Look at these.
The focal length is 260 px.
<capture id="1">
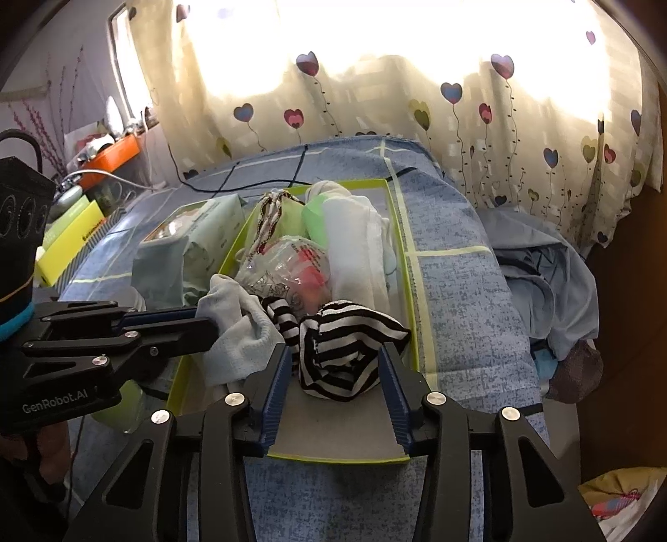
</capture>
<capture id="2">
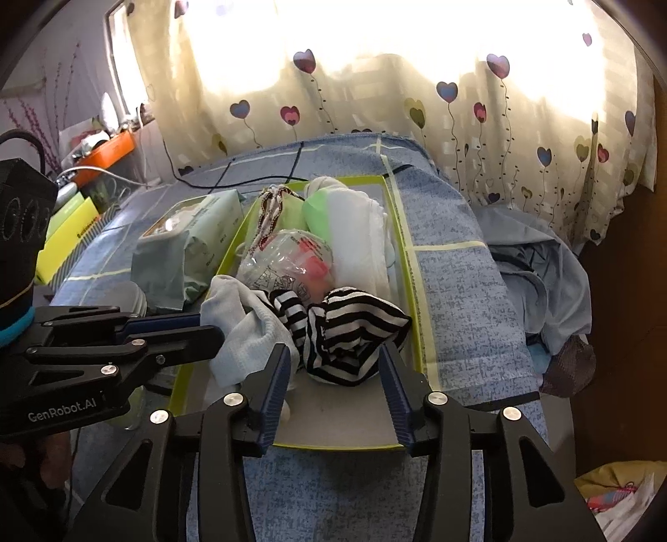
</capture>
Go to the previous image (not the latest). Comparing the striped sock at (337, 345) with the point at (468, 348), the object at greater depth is the point at (468, 348).
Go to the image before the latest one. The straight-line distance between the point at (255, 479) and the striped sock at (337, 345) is 0.103 m.
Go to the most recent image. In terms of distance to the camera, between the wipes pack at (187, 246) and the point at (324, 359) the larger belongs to the wipes pack at (187, 246).
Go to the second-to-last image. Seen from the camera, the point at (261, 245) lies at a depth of 0.203 m.
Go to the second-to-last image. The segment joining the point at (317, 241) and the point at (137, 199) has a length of 0.796 m.
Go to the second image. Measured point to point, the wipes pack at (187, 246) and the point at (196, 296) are 0.050 m apart.
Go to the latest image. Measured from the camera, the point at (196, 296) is 0.220 m away.
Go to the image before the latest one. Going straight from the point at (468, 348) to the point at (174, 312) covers 0.193 m.
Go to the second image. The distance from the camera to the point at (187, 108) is 0.430 m.
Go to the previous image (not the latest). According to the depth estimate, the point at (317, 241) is 0.197 m from the camera.
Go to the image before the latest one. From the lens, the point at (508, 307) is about 0.172 m away.
